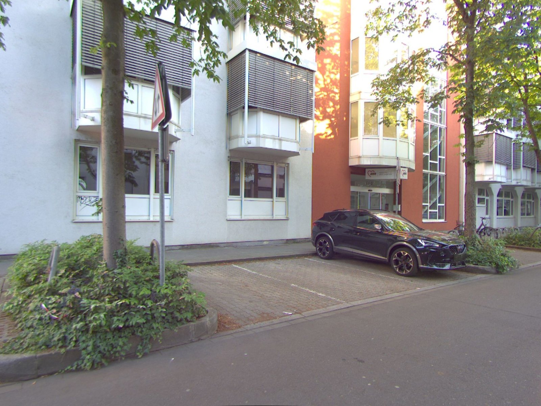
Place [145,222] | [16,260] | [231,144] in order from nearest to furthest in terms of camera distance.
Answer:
[16,260] → [145,222] → [231,144]

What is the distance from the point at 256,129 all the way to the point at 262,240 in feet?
13.0

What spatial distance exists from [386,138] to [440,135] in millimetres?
8173

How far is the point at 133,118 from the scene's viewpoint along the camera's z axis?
8579 mm

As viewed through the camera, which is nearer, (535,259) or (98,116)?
(98,116)

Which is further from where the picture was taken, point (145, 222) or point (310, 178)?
point (310, 178)

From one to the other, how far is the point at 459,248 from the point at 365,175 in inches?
335

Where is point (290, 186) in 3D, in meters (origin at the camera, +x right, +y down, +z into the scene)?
(0.80, -0.64, 13.30)

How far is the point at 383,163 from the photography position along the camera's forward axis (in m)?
15.7

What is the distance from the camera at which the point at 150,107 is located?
4215 mm

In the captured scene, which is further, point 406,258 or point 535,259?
point 535,259

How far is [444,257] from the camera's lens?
7.75 m

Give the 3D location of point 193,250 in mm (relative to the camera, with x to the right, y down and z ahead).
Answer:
(-2300, 1376, 9914)

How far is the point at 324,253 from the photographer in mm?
10293

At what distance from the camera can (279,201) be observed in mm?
13110

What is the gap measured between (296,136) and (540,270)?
317 inches

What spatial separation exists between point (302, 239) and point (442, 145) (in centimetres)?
1306

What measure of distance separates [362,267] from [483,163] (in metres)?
18.2

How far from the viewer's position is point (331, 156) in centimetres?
1508

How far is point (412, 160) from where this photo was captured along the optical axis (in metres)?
19.0

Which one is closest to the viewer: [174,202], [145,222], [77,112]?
[77,112]

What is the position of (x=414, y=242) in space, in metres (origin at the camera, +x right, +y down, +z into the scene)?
(3.40, 0.88, 7.94)

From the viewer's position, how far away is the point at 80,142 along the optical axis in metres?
8.99
